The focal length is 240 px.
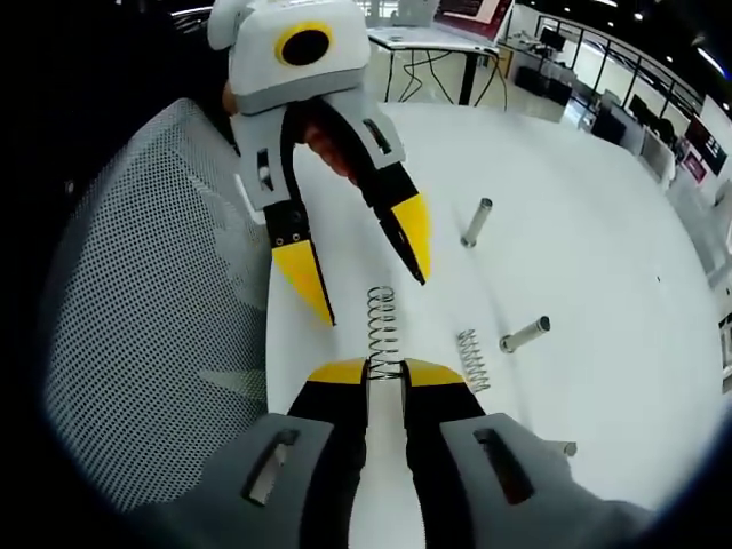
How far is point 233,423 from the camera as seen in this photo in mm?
148

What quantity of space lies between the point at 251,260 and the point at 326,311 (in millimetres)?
153

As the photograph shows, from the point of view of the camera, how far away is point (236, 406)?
0.522 ft

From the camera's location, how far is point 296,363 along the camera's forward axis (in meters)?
0.177

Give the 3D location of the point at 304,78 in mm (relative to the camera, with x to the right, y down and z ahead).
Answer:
(-35, -95, 93)

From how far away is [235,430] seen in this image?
5.69 inches

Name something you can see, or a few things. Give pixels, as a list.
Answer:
- spring (383, 326)

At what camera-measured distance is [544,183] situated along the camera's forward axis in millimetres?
338

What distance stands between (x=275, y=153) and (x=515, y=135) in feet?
1.774

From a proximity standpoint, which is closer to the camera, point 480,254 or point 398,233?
point 398,233

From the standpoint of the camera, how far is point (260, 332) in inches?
8.52

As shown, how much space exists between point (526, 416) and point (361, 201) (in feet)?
0.941

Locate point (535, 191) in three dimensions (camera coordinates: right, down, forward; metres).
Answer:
(0.265, -0.120, 0.322)

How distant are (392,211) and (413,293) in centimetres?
10.6

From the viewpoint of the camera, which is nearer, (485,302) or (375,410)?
(375,410)

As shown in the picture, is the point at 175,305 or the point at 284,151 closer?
the point at 284,151

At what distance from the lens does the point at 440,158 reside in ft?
1.146

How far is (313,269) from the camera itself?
12.2cm
